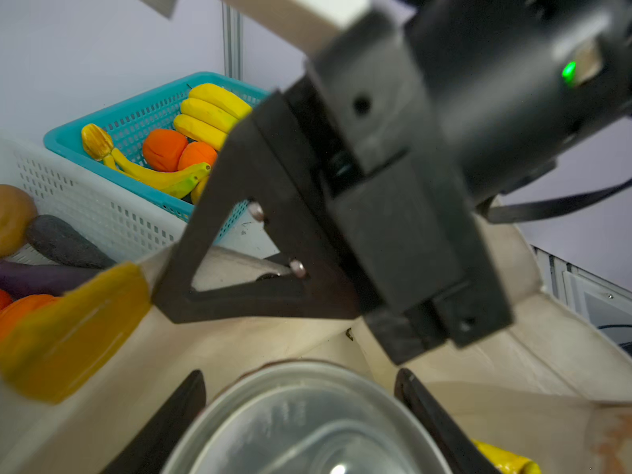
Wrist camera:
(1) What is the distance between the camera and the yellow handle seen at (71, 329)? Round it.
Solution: 7cm
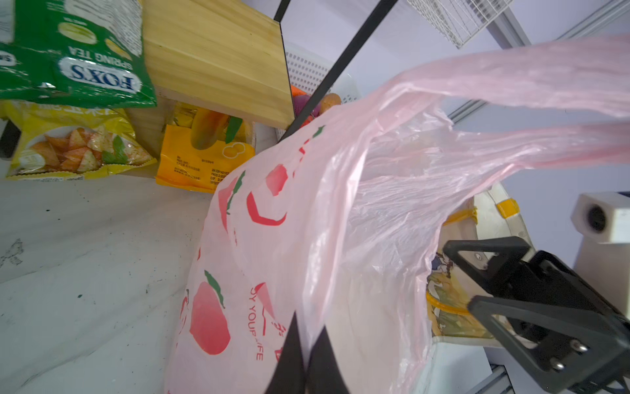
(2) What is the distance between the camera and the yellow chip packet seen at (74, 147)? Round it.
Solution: 25cm
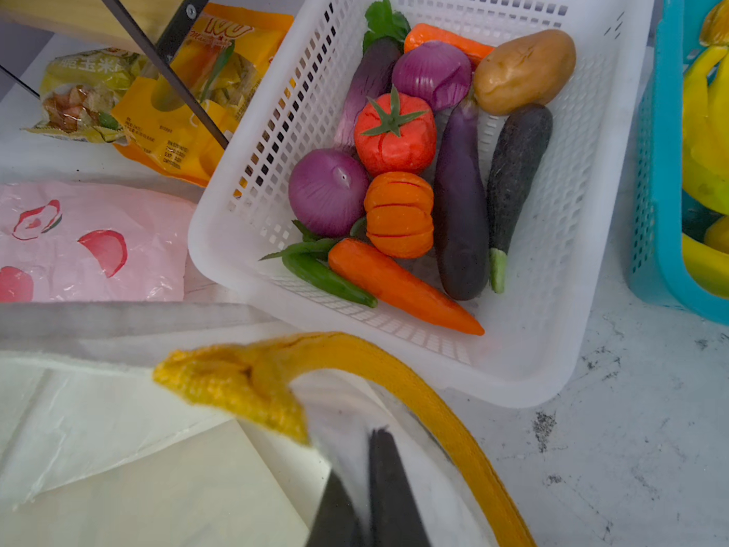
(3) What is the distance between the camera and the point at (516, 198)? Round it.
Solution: 29cm
